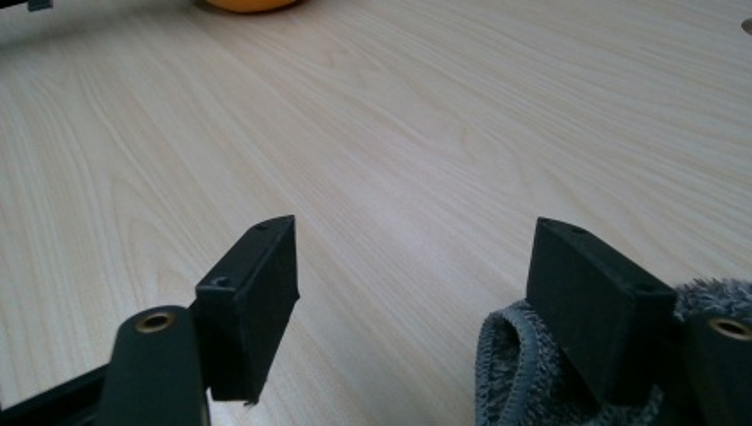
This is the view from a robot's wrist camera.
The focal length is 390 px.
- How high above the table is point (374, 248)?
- Point (374, 248) is 0 inches above the table.
